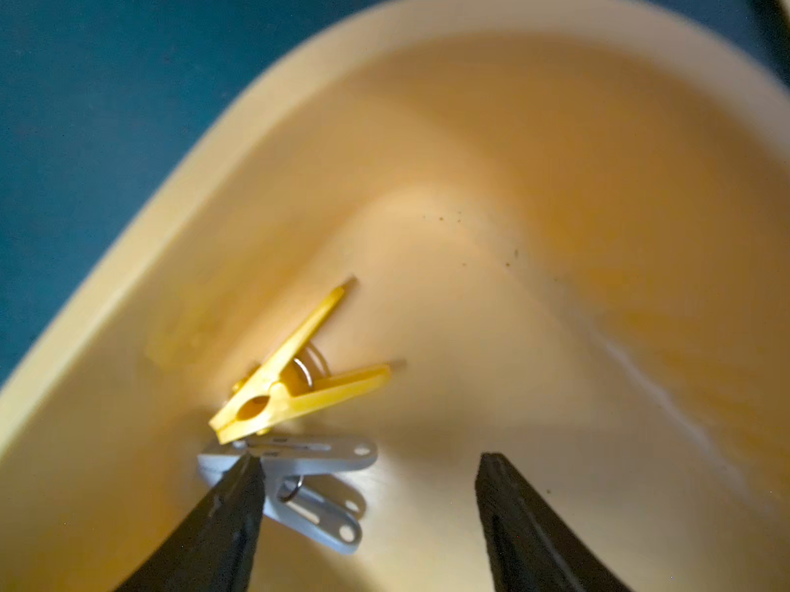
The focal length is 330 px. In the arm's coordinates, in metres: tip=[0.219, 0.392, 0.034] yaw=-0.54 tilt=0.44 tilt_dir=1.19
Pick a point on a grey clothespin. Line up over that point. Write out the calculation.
Grey clothespin: at (320, 450)
Where the gripper would land: (372, 454)
Offset right in the image ~ -0.017 m
Offset up in the image ~ 0.001 m
Image right, in the arm's axes = (cos(yaw), sin(yaw)) = (cos(-0.54), sin(-0.54)) = (0.858, -0.514)
Image up, in the arm's axes = (-sin(yaw), cos(yaw)) = (0.514, 0.858)
Move = offset right * image right + offset up * image up = -0.017 * (0.858, -0.514) + 0.001 * (0.514, 0.858) = (-0.014, 0.010) m
Target = tip + move = (0.219, 0.392) + (-0.014, 0.010) = (0.205, 0.402) m
Length of the move = sqrt((-0.014)**2 + 0.010**2) = 0.017 m
Already lined up (within 0.02 m)? 0.017 < 0.02, so yes
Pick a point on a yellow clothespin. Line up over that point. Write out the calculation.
Yellow clothespin: at (290, 390)
Where the gripper would land: (372, 454)
Offset right in the image ~ -0.026 m
Offset up in the image ~ 0.022 m
Image right, in the arm's axes = (cos(yaw), sin(yaw)) = (cos(-0.54), sin(-0.54)) = (0.858, -0.514)
Image up, in the arm's axes = (-sin(yaw), cos(yaw)) = (0.514, 0.858)
Move = offset right * image right + offset up * image up = -0.026 * (0.858, -0.514) + 0.022 * (0.514, 0.858) = (-0.011, 0.032) m
Target = tip + move = (0.219, 0.392) + (-0.011, 0.032) = (0.208, 0.424) m
Length of the move = sqrt((-0.011)**2 + 0.032**2) = 0.034 m
Already lined up (within 0.02 m)? 0.034 >= 0.02, so no
